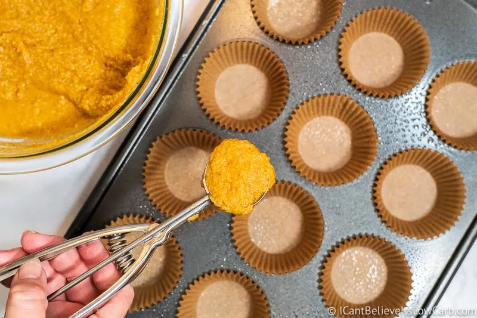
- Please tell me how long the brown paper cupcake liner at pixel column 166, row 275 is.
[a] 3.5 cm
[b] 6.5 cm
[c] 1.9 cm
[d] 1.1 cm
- [b] 6.5 cm
